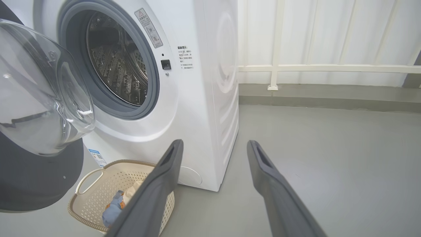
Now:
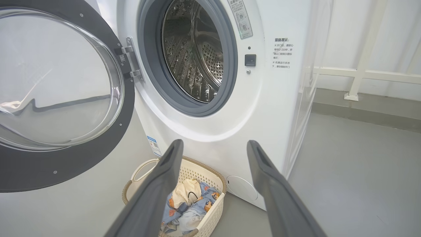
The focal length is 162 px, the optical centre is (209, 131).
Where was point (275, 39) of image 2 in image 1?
[178, 47]
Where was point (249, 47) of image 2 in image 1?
[162, 54]
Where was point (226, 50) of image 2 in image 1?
[145, 58]
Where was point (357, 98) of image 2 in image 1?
[277, 88]
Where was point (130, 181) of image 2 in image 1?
[75, 194]
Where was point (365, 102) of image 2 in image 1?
[284, 90]
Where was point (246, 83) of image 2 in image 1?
[168, 84]
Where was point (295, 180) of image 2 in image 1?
[236, 159]
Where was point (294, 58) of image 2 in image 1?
[194, 60]
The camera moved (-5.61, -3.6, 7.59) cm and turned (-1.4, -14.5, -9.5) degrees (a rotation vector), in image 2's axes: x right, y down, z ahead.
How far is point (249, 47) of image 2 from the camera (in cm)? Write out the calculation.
In image 1: (162, 54)
Lens distortion: small
Corrected for the turn = (162, 54) rotated by (1.4, 14.5, 9.5) degrees = (217, 48)
Shift in x = 217 - 249 = -32 px
Pixels from centre = 217 - 209 = 8 px
Depth = (focal length * move right - pixels from centre * move ahead) / shift = (162 * (-5.61) - 8 * 7.59) / (-32) = (-908.82 - 60.72) / (-32) = -969.54 / (-32) = 30.3 cm
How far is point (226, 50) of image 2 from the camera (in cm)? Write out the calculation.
In image 1: (145, 58)
Lens distortion: small
Corrected for the turn = (145, 58) rotated by (1.4, 14.5, 9.5) degrees = (201, 51)
Shift in x = 201 - 226 = -25 px
Pixels from centre = 201 - 209 = -8 px
Depth = (focal length * move right - pixels from centre * move ahead) / shift = (162 * (-5.61) - (-8) * 7.59) / (-25) = (-908.82 - (-60.72)) / (-25) = -848.1 / (-25) = 33.9 cm
